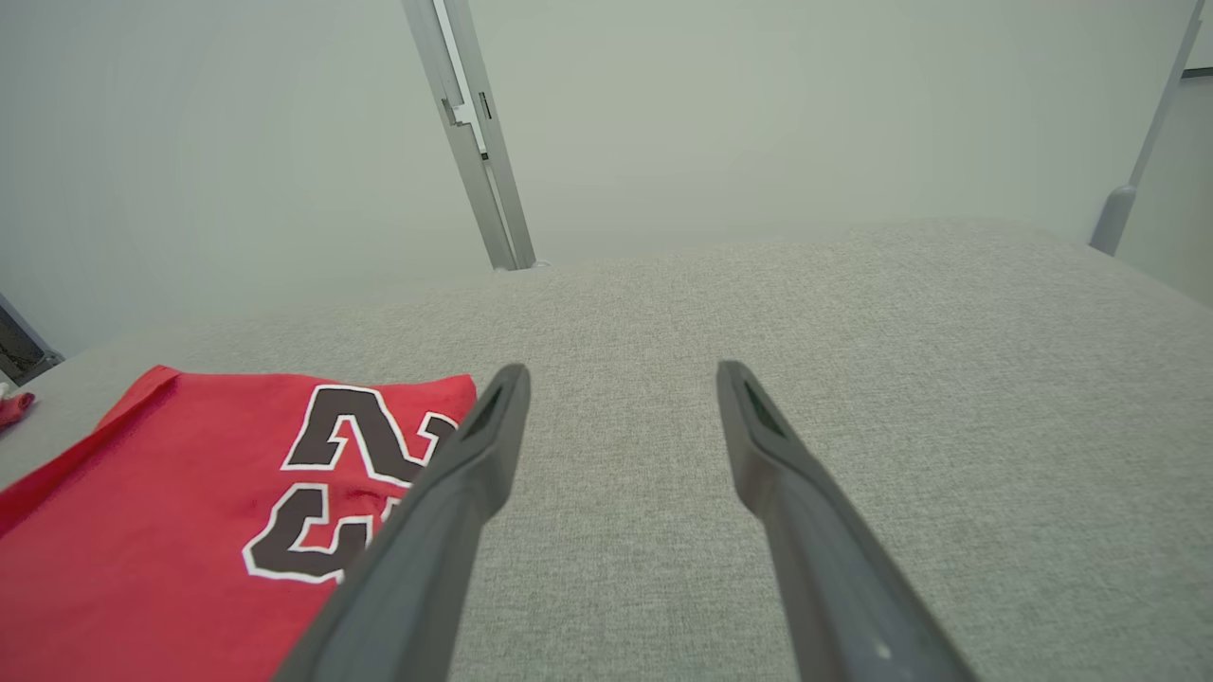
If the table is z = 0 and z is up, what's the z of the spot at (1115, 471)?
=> 0.000 meters
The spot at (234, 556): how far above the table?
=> 0.027 meters
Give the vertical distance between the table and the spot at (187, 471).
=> 0.035 meters
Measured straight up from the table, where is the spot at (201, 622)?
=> 0.026 meters
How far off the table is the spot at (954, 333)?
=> 0.000 meters
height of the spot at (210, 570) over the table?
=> 0.028 meters
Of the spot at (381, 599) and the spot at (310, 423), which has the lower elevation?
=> The spot at (310, 423)
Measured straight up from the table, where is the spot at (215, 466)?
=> 0.034 meters
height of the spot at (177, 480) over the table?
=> 0.034 meters
